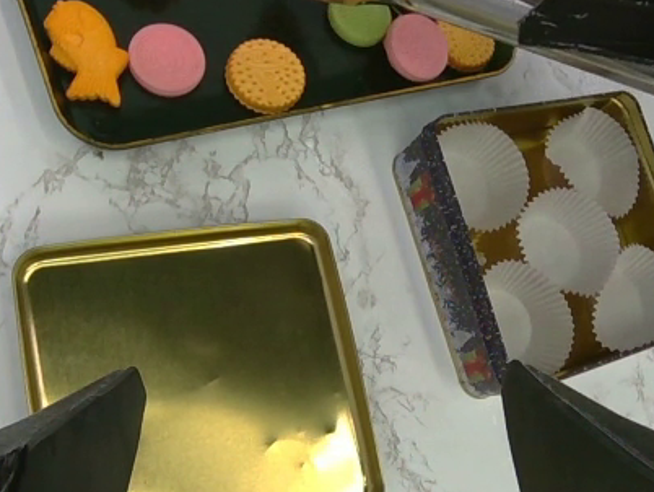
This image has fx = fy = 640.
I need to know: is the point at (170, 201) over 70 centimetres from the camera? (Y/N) N.
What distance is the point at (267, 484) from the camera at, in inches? 13.4 inches.
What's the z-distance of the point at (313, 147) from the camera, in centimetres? 41.3 centimetres.
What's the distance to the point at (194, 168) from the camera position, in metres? 0.383 metres.
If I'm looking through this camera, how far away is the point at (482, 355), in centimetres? 36.9 centimetres.
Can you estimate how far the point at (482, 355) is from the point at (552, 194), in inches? 4.9 inches.
